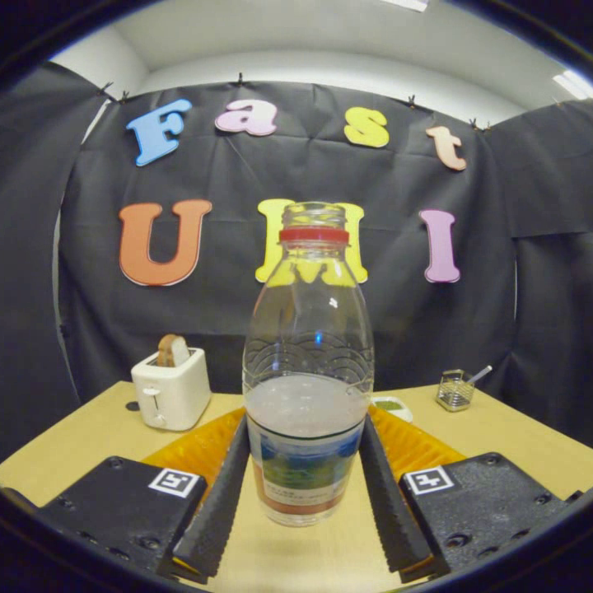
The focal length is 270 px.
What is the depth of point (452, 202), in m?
0.862
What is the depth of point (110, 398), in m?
0.572
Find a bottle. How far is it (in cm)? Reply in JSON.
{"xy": [310, 343], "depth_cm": 9.8}
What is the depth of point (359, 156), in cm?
82.8
